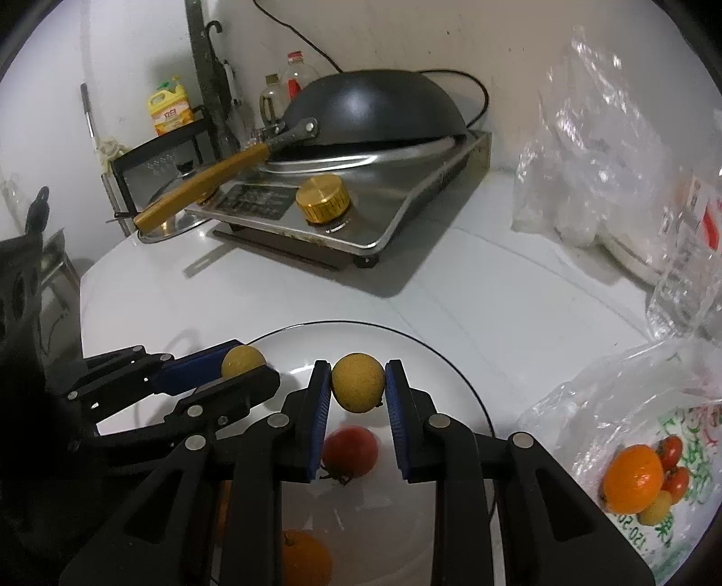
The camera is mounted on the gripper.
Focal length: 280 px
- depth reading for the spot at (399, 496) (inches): 4.5
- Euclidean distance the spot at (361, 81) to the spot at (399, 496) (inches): 16.4
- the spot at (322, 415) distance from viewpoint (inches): 3.6
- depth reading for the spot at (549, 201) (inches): 9.6
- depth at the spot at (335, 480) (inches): 4.9
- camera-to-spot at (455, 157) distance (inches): 10.7
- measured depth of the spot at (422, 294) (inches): 9.2
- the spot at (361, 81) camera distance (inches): 11.1
